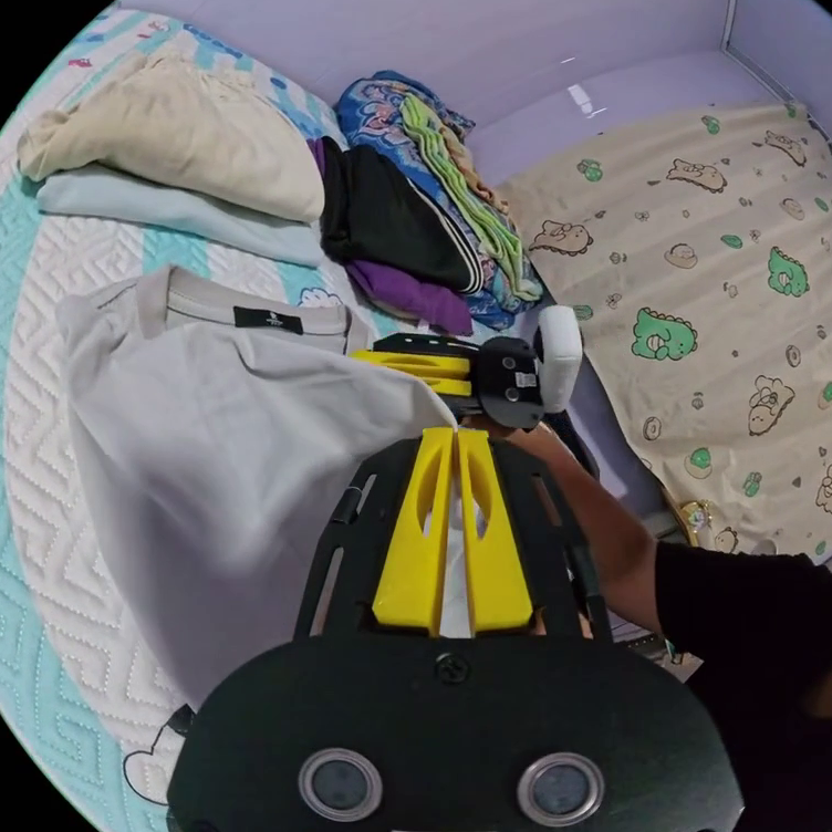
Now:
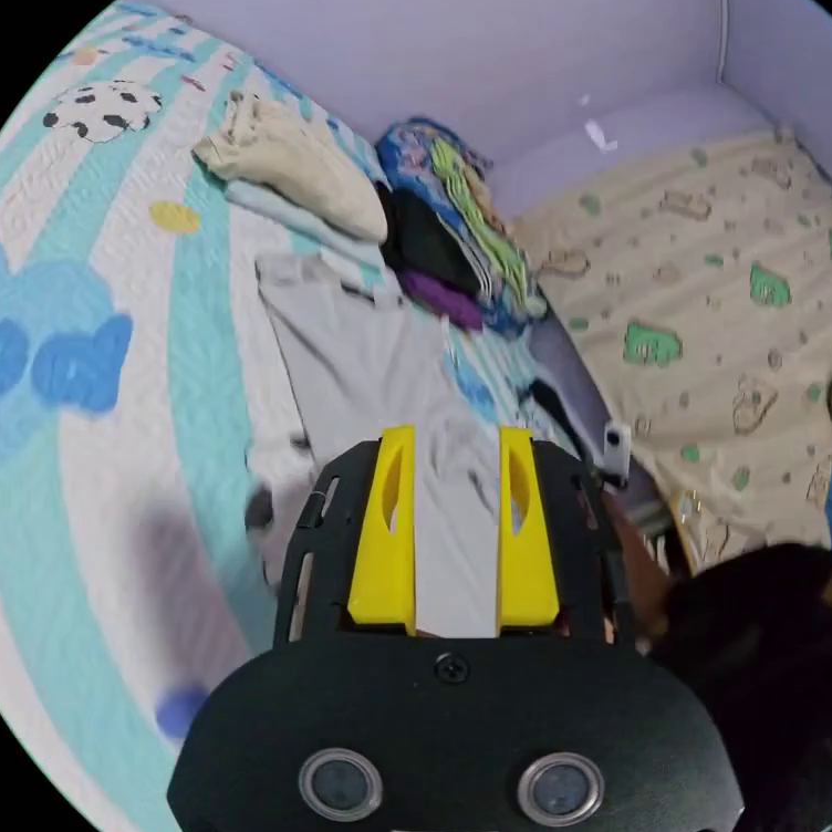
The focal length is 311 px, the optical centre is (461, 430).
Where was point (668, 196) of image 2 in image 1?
[678, 165]
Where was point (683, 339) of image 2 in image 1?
[697, 330]
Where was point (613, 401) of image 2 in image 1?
[620, 401]
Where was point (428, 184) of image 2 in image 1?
[397, 144]
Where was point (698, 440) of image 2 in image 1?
[710, 444]
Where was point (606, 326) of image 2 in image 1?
[613, 314]
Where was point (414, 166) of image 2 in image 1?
[380, 125]
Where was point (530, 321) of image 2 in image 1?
[523, 307]
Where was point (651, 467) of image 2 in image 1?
[659, 474]
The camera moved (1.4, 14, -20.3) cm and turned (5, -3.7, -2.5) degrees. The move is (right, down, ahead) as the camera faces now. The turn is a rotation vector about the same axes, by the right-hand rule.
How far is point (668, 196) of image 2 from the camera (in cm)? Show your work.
In image 1: (678, 165)
Lens distortion: too large to triangulate
Estimated depth ≈ 107.6 cm
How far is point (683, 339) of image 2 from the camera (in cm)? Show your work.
In image 1: (697, 330)
Lens distortion: too large to triangulate
Estimated depth ≈ 112.2 cm
